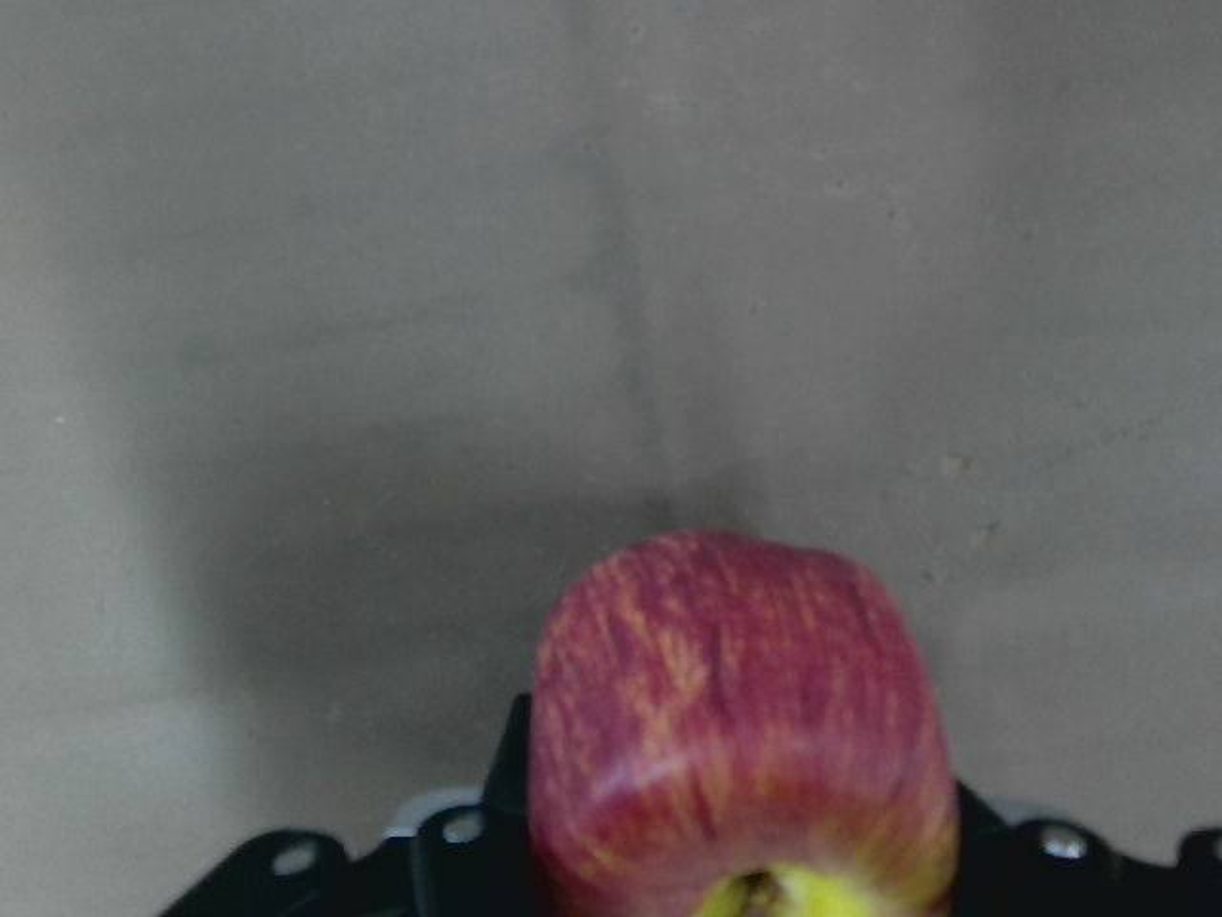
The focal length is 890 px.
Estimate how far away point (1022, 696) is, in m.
0.149
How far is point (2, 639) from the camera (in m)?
0.159
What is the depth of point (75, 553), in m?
0.155
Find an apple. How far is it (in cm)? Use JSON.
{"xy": [739, 759], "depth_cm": 9.4}
